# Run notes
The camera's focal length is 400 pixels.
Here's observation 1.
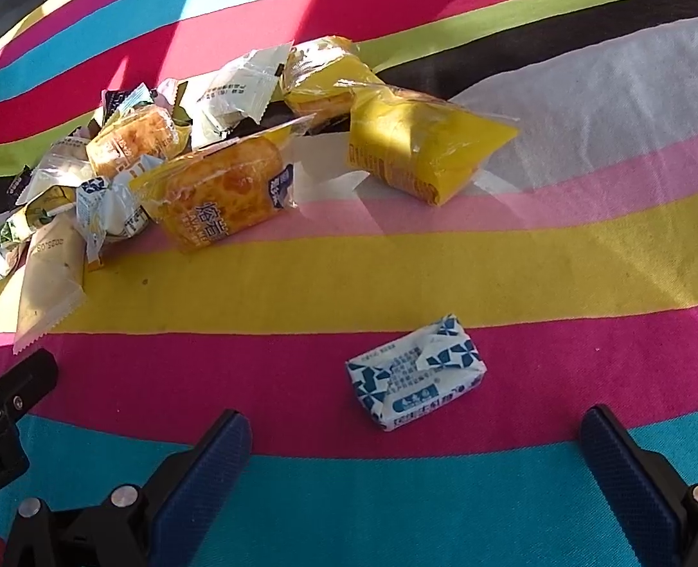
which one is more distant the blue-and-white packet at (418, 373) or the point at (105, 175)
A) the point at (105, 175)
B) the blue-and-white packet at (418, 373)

A

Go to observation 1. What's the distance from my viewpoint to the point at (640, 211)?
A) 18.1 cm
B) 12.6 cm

B

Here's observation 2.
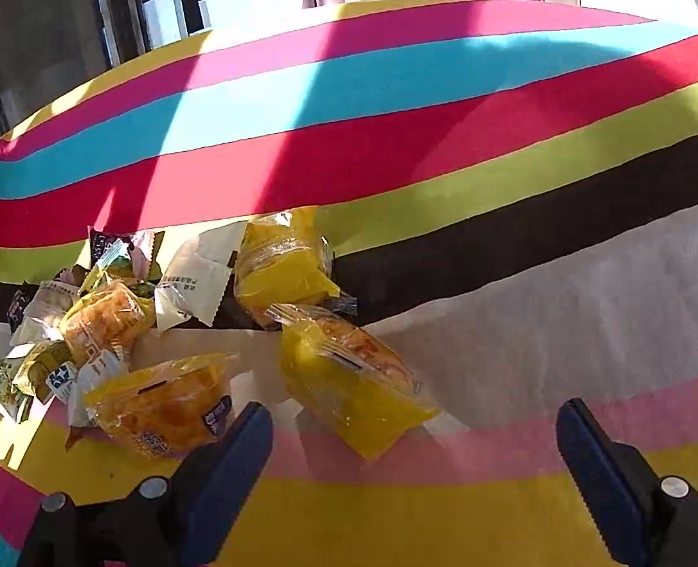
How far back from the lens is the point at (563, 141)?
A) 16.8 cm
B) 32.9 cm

A

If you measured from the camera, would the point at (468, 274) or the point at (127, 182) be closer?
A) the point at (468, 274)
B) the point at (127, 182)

A

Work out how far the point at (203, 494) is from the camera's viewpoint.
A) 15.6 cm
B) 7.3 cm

B

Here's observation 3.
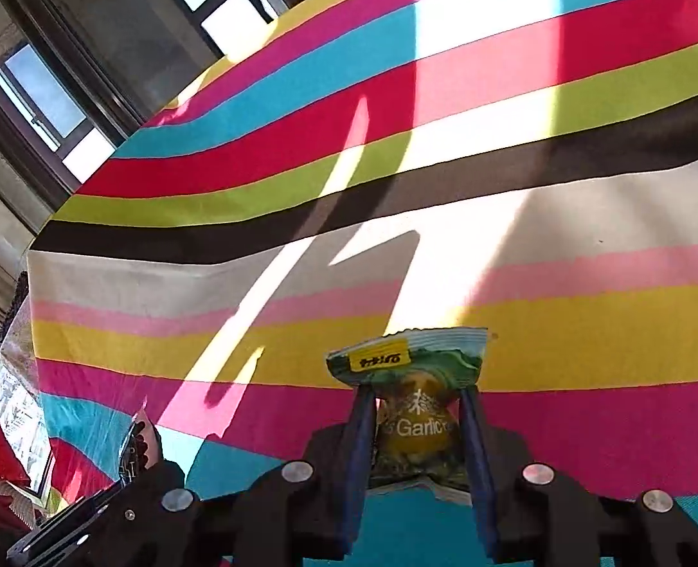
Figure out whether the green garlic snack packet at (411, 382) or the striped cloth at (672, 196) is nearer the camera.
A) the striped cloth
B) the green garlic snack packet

B

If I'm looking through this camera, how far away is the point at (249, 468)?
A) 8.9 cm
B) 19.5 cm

B

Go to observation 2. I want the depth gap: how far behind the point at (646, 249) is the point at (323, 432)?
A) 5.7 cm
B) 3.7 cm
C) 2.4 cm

A

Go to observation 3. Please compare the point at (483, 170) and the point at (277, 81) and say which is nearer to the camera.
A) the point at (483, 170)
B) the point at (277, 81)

A

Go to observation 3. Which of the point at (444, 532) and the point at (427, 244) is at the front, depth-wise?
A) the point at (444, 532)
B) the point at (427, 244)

A

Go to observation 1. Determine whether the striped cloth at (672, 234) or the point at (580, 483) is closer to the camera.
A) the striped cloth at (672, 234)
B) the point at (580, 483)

B

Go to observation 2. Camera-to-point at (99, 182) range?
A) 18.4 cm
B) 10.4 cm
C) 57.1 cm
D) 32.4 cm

D

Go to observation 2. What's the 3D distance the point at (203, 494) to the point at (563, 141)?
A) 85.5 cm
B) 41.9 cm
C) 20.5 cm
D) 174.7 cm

C

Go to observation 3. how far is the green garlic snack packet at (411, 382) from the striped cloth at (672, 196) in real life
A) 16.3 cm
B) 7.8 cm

A

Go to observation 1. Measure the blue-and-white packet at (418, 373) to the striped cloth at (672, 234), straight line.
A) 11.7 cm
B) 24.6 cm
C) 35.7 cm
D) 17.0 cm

A

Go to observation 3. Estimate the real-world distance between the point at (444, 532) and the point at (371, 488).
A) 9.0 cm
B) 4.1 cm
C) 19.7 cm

B

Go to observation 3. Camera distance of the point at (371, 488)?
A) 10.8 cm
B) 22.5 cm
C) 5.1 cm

A

